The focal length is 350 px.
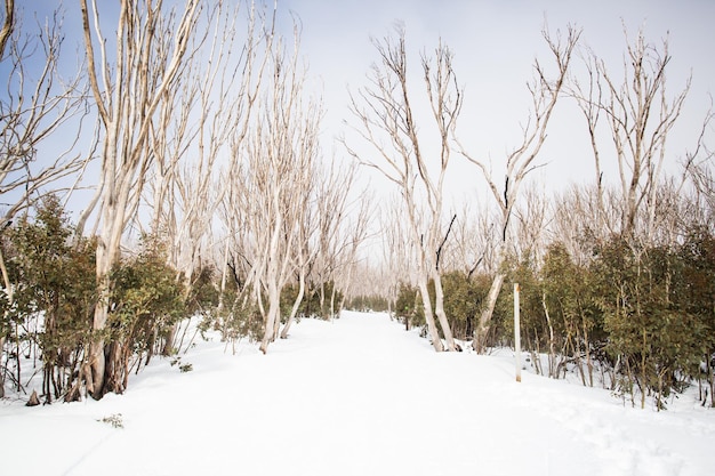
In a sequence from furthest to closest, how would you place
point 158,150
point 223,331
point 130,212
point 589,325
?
1. point 223,331
2. point 158,150
3. point 589,325
4. point 130,212

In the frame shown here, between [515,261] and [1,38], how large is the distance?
6.10 metres

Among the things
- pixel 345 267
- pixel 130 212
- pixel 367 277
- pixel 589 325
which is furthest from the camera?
pixel 367 277

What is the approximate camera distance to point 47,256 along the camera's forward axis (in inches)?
122

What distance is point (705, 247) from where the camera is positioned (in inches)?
165

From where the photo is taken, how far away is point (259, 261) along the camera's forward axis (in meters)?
7.89

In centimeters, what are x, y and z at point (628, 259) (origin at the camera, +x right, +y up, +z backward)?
(327, -26, -428)

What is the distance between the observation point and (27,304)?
3.04 metres

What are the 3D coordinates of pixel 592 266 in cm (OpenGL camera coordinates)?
(309, -38, -468)

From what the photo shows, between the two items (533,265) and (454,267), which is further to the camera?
(454,267)

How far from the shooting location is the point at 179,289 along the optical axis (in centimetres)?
412

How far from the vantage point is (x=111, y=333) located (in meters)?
3.29

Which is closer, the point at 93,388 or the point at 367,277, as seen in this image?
the point at 93,388

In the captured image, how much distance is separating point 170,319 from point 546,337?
522 centimetres

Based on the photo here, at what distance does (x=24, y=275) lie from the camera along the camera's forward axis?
9.92ft

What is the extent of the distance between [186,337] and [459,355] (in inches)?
247

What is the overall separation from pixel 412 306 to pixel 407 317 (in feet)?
1.79

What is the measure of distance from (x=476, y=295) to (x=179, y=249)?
6396 millimetres

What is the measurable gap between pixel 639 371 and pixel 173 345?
6.54 meters

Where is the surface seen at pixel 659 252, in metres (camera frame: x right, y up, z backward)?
(3.60, -0.18, -4.23)

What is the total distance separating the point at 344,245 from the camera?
47.0ft

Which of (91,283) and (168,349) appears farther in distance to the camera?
(168,349)

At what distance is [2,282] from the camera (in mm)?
3408
